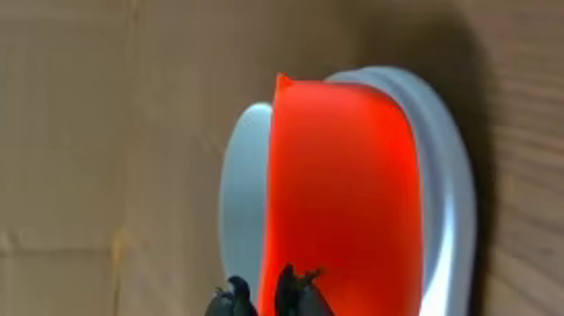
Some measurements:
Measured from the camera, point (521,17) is 30.0 cm away.
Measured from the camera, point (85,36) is 105.4 cm away.
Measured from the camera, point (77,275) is 113.3 cm away.
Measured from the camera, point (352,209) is 12.6 cm away.
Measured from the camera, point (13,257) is 108.6 cm away.
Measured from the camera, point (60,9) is 103.1 cm away.
